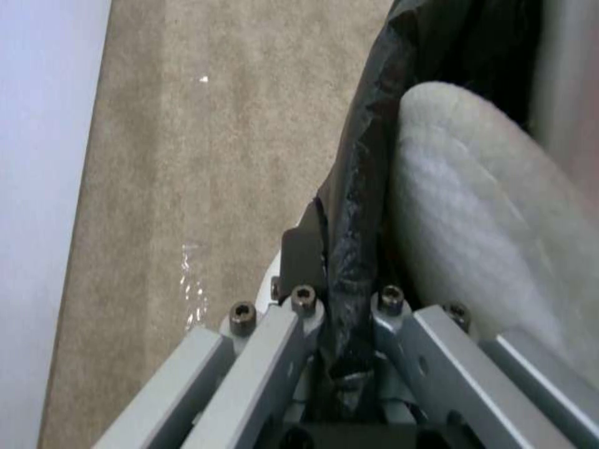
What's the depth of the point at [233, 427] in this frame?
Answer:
2.5 inches
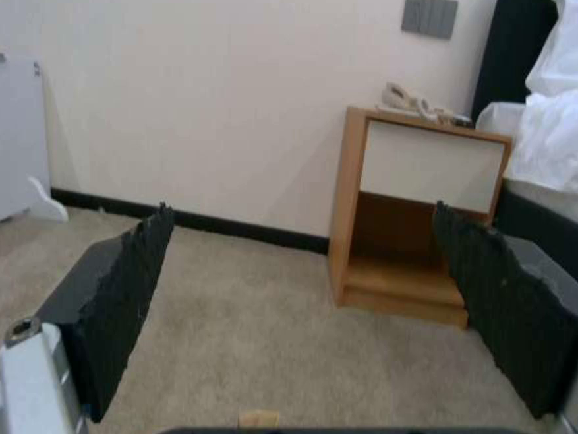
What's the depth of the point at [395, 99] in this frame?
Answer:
39.7 inches
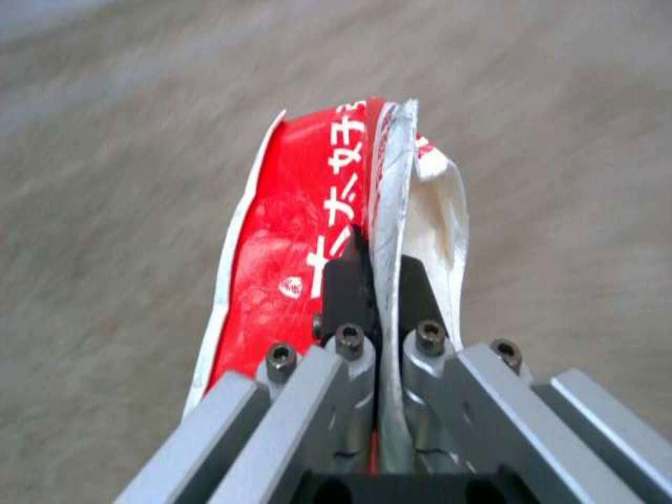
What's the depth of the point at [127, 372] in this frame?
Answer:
11.0 inches
